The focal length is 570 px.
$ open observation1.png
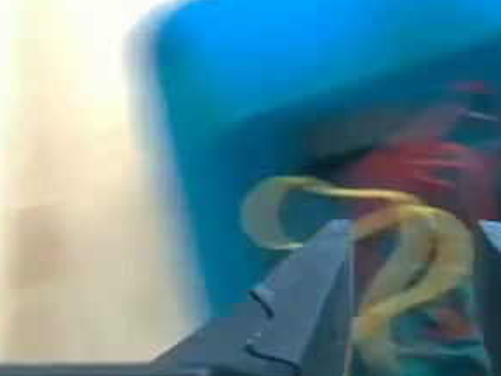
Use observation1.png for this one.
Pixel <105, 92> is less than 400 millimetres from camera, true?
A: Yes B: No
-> A
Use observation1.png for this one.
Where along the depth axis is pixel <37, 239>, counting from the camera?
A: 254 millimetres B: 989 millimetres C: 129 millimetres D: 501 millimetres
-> A
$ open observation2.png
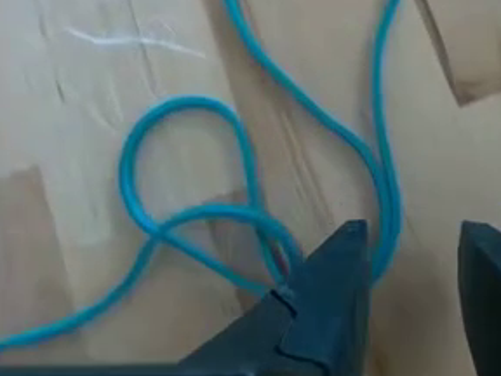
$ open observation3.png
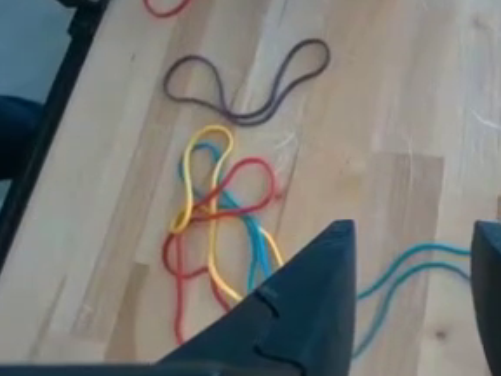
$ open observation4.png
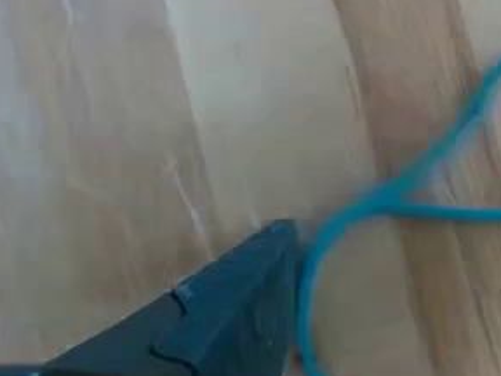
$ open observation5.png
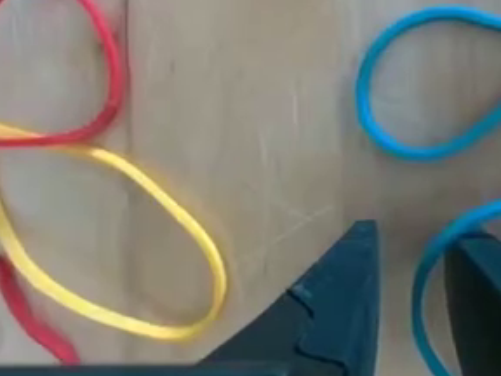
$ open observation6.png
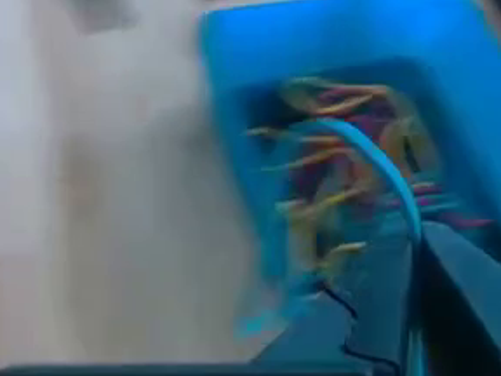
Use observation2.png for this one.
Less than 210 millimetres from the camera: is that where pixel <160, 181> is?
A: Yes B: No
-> A
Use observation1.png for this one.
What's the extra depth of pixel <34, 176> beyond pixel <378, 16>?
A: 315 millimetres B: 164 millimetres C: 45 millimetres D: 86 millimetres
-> C
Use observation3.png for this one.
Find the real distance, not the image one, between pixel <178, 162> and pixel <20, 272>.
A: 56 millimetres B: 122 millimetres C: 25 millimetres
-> B
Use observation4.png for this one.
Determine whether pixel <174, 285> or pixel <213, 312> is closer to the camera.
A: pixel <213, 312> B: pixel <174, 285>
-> A
